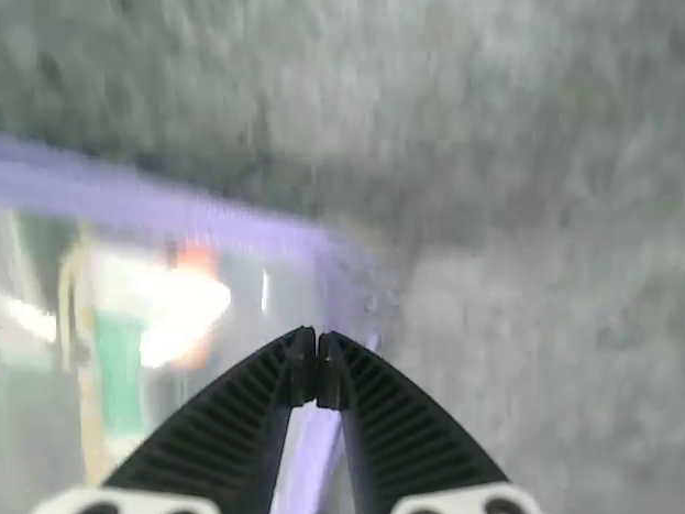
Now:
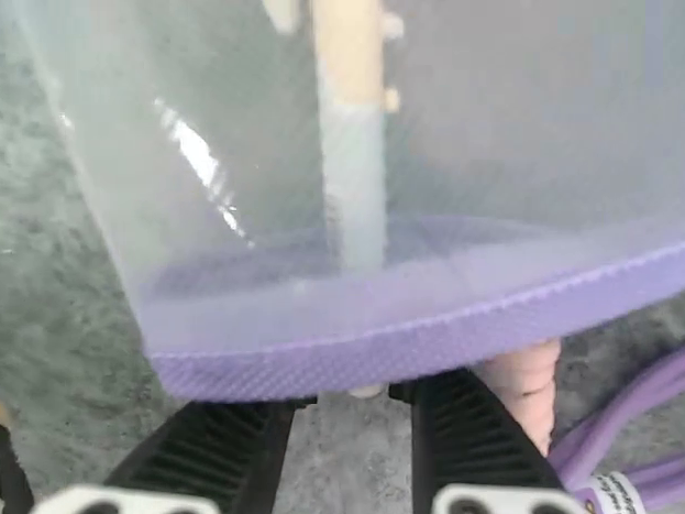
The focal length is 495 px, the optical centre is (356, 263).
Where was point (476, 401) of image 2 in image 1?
on the gripper
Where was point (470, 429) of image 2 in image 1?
on the gripper
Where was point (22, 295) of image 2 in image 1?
out of view
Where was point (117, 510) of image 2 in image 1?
on the gripper
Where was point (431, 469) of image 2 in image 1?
on the gripper
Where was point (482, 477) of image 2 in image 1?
on the gripper
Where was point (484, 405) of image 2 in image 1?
on the gripper
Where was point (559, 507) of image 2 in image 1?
on the gripper
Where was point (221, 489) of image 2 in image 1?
on the gripper
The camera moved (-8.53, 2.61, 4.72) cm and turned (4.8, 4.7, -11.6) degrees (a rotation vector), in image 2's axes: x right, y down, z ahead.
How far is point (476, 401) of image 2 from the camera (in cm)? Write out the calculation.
In image 1: it moves with the camera, so can't triangulate
Depth by eye ~ 10.6 cm
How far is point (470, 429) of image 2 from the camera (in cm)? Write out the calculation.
In image 1: it moves with the camera, so can't triangulate
Depth by eye ~ 9.7 cm
